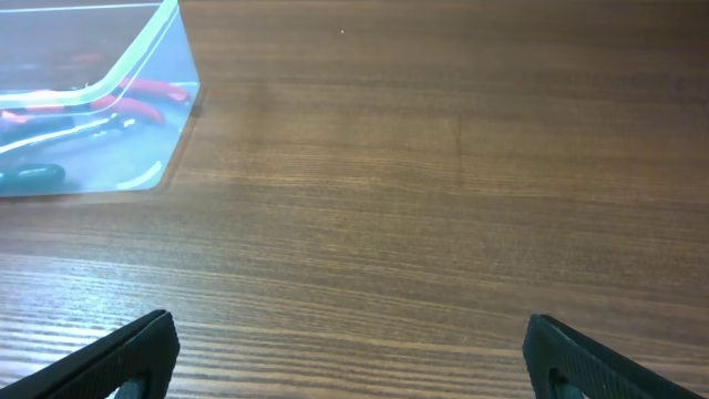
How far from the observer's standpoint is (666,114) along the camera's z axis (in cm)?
34.1

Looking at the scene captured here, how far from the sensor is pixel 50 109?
233mm

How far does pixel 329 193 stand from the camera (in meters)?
0.290

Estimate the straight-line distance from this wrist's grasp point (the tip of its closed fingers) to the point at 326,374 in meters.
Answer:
0.125

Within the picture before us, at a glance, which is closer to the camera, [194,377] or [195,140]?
[194,377]

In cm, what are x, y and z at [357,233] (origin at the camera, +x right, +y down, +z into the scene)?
(0.4, 2.6, 26.3)

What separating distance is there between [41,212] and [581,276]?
407 mm

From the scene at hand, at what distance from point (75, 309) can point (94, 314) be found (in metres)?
0.015

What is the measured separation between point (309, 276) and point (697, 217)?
0.286 meters

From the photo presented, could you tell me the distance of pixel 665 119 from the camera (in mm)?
337

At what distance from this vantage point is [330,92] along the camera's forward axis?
383 millimetres

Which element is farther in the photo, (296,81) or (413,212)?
(296,81)

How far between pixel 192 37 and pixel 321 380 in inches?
18.44

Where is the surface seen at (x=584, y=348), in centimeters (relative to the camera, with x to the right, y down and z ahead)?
(4.7, 3.1, 7.2)

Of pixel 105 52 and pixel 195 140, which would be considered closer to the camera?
pixel 195 140

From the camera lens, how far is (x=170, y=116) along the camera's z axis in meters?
0.321

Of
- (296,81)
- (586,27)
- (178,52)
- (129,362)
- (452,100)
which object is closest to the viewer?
(129,362)

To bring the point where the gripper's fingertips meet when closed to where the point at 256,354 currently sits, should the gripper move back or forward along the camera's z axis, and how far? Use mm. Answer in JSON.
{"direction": "forward", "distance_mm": 115}

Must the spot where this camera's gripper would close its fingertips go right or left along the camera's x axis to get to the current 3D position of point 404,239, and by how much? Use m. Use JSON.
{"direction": "right", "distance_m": 0.039}

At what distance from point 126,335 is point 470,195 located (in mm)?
254

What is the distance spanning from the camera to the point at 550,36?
450mm

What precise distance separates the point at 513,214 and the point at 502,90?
16.8 cm

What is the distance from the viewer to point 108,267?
0.823 feet

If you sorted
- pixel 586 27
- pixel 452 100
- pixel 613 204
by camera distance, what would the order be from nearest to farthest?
1. pixel 613 204
2. pixel 452 100
3. pixel 586 27

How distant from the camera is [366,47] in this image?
444 mm

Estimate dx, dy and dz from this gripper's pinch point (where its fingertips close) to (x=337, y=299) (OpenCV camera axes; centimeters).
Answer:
(-0.9, 3.0, 13.6)

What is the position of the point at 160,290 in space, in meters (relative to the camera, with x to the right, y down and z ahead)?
(-0.127, 0.062, 0.238)
